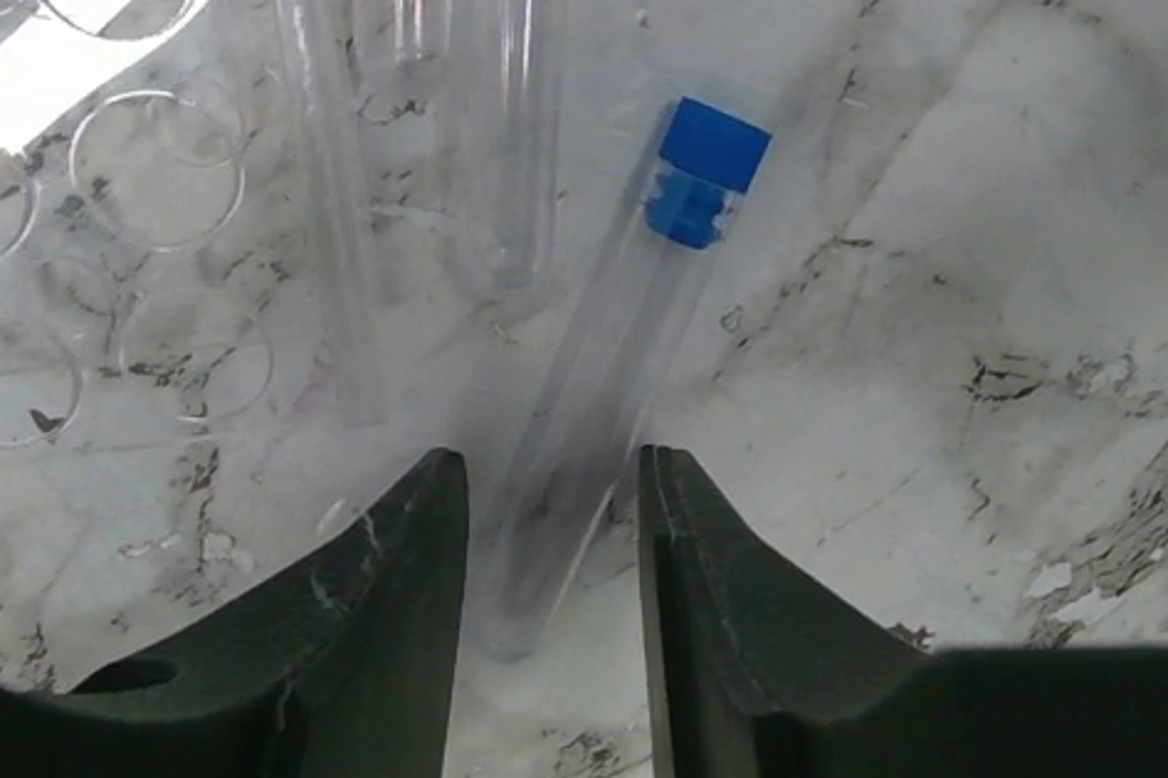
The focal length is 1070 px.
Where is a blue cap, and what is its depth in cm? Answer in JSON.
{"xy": [712, 144], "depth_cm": 13.9}
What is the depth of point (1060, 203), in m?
0.16
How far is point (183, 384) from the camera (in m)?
0.14
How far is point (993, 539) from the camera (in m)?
0.18
